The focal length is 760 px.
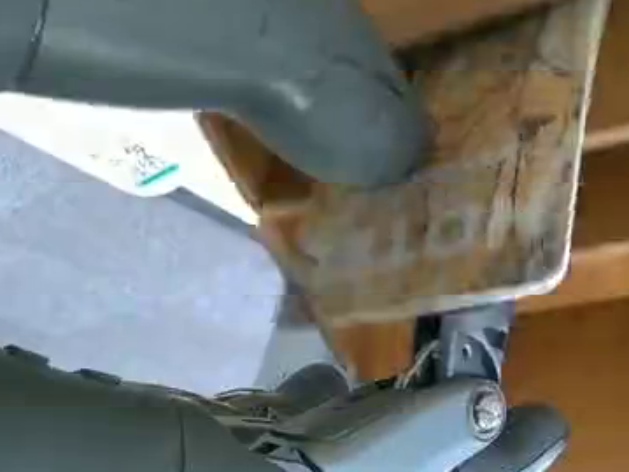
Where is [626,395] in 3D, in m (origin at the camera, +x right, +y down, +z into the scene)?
(0.095, 0.048, 0.220)

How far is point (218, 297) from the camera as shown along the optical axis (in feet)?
7.832

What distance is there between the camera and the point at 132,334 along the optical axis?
2694 millimetres

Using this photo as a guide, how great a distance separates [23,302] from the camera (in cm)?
247.2

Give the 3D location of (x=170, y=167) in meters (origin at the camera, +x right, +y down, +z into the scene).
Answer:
(-0.047, -0.023, 0.260)

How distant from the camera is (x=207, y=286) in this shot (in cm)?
231.9

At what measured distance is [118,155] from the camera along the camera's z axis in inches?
10.00

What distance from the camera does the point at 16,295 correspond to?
2418 mm

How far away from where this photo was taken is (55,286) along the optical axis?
2355mm

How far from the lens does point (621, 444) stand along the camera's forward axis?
0.214 meters

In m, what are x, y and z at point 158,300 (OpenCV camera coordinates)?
(-0.473, 0.202, 2.421)

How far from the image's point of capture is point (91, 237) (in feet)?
6.788
